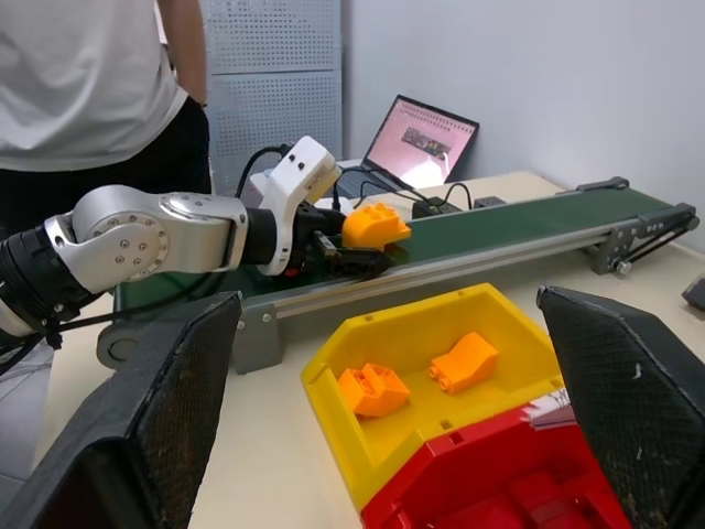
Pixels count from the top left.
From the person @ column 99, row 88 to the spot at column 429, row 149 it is 68.7 centimetres.
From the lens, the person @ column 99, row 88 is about 71.2 centimetres away.
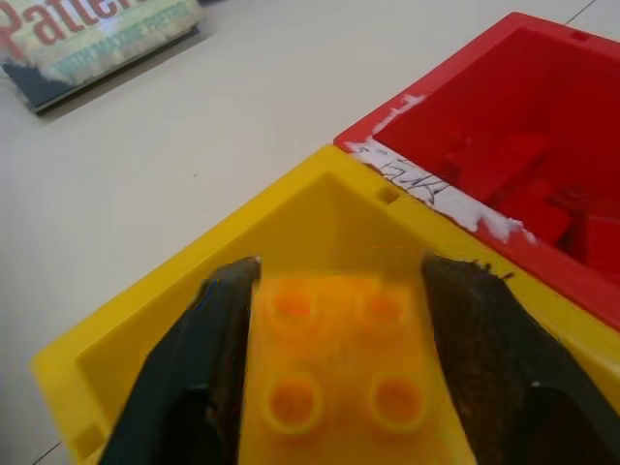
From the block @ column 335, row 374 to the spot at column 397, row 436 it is 2.0 centimetres.
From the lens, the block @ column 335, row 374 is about 9.5 centimetres away.
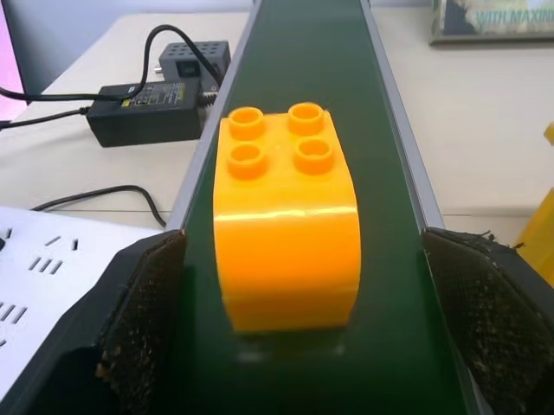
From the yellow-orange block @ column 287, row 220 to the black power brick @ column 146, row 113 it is 22.3 centimetres.
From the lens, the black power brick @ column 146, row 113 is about 25.9 centimetres away.
